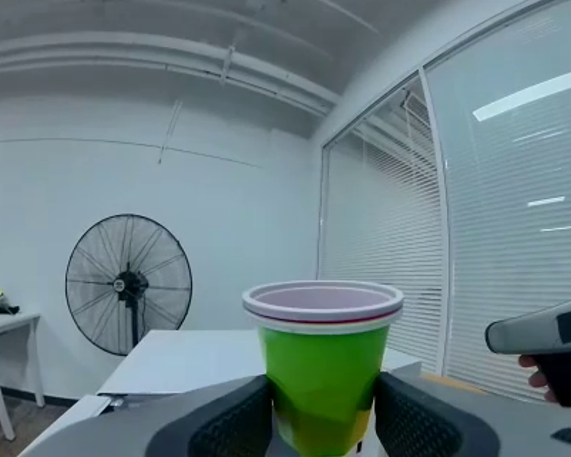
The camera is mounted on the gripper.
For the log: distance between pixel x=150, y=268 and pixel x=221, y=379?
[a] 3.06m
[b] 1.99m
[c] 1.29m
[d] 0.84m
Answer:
c
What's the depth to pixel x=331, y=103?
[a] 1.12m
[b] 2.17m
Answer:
b
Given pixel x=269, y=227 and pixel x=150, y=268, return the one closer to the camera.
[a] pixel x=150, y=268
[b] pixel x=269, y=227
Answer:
a
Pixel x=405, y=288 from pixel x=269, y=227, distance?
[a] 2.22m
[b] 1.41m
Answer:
b
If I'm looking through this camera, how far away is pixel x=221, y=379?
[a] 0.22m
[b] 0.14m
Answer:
a
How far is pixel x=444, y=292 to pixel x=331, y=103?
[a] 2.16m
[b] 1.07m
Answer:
a
